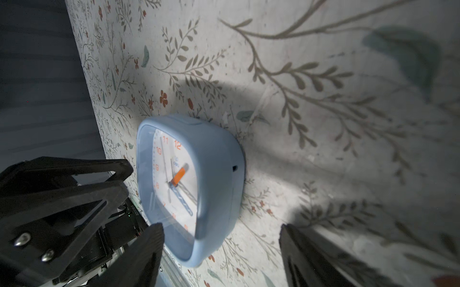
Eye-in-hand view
What distance is the alarm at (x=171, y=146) from the robot's fingertips? Answer in cm.
Answer: The distance from the fingertips to the alarm is 8.5 cm.
